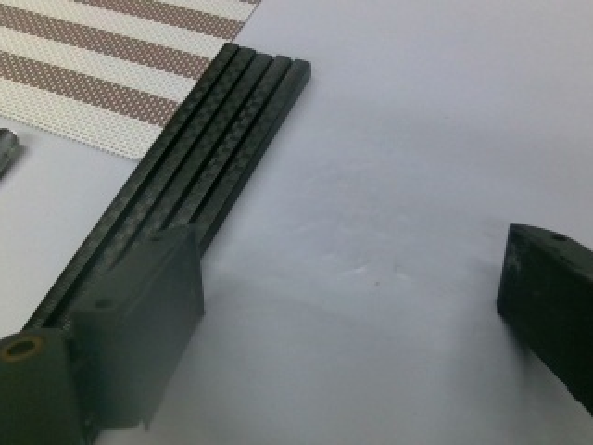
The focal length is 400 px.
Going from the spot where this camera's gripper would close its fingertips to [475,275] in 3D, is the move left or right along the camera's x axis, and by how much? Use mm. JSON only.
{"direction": "right", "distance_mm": 33}

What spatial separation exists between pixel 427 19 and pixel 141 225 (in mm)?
127

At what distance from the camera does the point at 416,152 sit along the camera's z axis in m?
0.12

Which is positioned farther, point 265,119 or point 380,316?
point 265,119

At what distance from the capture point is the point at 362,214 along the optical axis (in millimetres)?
114

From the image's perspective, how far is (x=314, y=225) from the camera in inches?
4.44

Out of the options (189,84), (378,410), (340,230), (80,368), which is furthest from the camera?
(189,84)

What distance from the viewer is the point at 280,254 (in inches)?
4.30

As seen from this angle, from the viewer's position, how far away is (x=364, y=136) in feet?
0.41

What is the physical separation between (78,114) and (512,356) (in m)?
0.15

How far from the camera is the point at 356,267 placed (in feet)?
0.35

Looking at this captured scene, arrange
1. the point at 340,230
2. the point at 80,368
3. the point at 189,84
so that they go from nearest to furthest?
the point at 80,368, the point at 340,230, the point at 189,84

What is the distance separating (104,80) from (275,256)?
9.3 cm

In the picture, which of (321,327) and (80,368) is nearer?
(80,368)

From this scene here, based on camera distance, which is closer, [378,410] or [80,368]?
[80,368]

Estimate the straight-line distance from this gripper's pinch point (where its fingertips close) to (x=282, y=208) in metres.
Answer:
0.02

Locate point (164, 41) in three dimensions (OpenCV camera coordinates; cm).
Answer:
(-4.9, -6.8, 15.2)

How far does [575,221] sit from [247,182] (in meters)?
0.09

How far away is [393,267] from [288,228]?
0.101ft

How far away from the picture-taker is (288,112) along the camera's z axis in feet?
0.43

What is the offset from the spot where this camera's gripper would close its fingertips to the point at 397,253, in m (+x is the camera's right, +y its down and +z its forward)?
(0.013, 0.002, -0.004)

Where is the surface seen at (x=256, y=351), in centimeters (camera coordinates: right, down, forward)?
(-0.9, 3.1, 9.8)

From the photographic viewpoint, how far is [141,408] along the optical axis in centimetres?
6.1

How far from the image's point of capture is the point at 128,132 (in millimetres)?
132

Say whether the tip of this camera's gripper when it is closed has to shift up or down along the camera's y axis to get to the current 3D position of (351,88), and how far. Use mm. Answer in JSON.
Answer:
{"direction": "up", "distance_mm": 52}

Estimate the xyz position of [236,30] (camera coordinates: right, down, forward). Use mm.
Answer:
(-23, -73, 153)

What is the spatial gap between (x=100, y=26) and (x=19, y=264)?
0.10m
